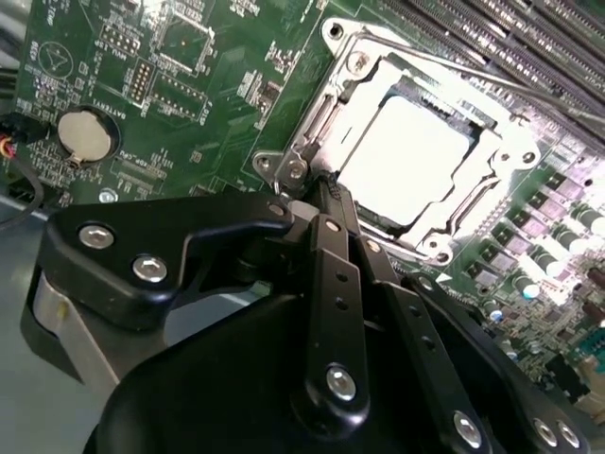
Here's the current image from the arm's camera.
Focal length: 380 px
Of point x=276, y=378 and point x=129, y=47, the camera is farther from point x=129, y=47.
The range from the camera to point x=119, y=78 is 5.5 inches.
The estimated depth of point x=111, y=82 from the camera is 5.6 inches.
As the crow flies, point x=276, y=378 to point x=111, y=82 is 5.1 inches.
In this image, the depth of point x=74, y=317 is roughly 2.8 inches.
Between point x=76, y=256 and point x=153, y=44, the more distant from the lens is point x=153, y=44.
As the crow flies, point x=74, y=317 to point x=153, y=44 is 4.2 inches.
